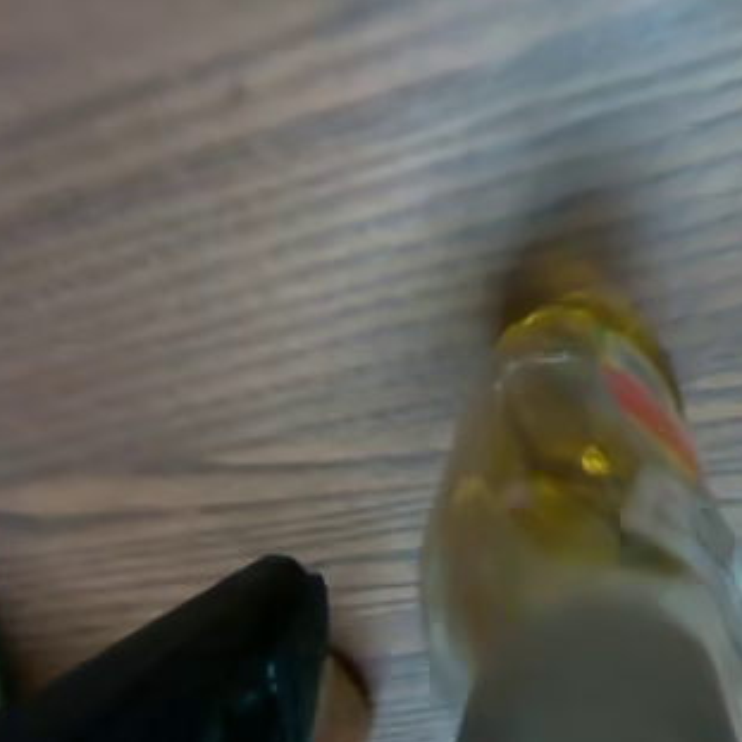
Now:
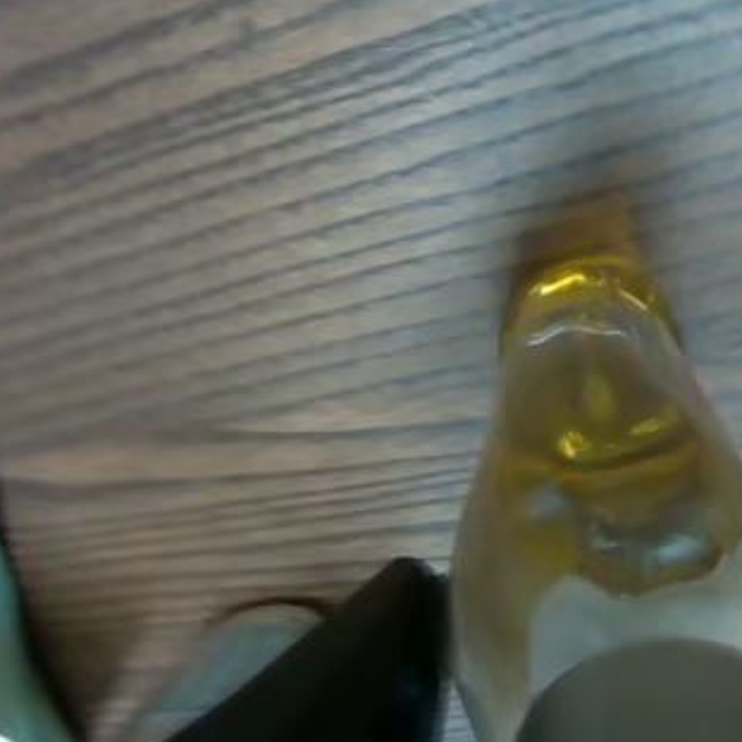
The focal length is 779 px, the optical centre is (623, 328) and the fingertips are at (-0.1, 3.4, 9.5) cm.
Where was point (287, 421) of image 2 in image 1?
[266, 452]
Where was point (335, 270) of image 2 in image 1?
[314, 310]
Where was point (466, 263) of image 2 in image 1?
[439, 303]
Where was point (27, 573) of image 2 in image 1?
[5, 604]
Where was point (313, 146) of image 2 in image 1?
[297, 196]
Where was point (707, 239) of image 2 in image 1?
[660, 282]
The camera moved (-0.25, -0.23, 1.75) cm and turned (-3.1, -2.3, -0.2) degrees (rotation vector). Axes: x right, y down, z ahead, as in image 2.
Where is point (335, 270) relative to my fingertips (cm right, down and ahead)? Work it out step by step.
In image 1: (314, 310)
Lens distortion: small
Corrected for the turn = (314, 310) rotated by (3.1, 2.3, 0.2) degrees = (349, 267)
Shift in x = 349 - 335 = 14 px
Pixels from centre = 349 - 623 = -274 px
Depth = (focal length * move right - pixels from centre * move ahead) / shift = (779 * (-0.25) - (-274) * 1.75) / 14 = (-194.75 - (-479.5)) / 14 = 284.75 / 14 = 20.3 cm
Right of the camera = (x - centre x) * depth / focal length = (335 - 623) * 20.3 / 779 = -7.5 cm
Down from the camera = (y - centre y) * depth / focal length = (270 - 328) * 20.3 / 779 = -1.5 cm
Offset = (right, down, depth) - fingertips = (-7.5, -1.5, 20.3) - (-0.1, 3.4, 9.5) = (-7.4, -4.9, 10.8) cm
Between the fingers? no
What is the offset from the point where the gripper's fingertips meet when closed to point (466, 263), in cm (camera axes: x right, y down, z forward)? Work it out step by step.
In image 1: (439, 303)
Lens distortion: small
Corrected for the turn = (439, 303) rotated by (3.1, 2.3, 0.2) degrees = (471, 261)
Shift in x = 471 - 466 = 5 px, too small to triangulate
Depth by eye: about 20.5 cm
Right of the camera = (x - centre x) * depth / focal length = (466 - 623) * 20.5 / 779 = -4.1 cm
Down from the camera = (y - centre y) * depth / focal length = (263 - 328) * 20.5 / 779 = -1.7 cm
Offset = (right, down, depth) - fingertips = (-4.1, -1.7, 20.5) - (-0.1, 3.4, 9.5) = (-4.0, -5.1, 11.0) cm
Between the fingers? no
